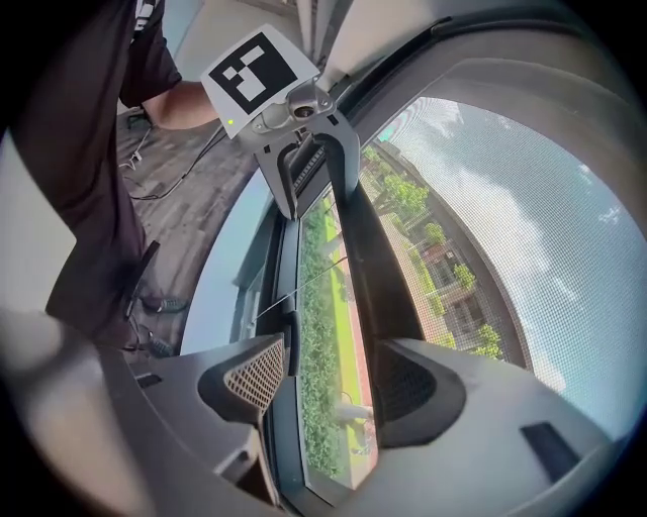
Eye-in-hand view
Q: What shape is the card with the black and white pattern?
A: It is roughly square.
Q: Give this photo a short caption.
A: Gripper at a window frame
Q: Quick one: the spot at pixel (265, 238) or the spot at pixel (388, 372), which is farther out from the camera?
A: Comparing the spot at pixel (388, 372) with the spot at pixel (265, 238), the object at greater depth is the spot at pixel (265, 238).
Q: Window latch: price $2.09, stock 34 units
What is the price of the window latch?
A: $2.09
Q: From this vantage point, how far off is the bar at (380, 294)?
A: The bar at (380, 294) appears at a camera distance of 11.7 cm.
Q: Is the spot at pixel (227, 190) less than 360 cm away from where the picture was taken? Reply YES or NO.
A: YES
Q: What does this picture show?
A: A wide, rounded view shows gripper jaws at a window frame, with a person in dark clothes on the left and trees, a building and sky outside.
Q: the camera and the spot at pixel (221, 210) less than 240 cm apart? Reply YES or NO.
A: YES
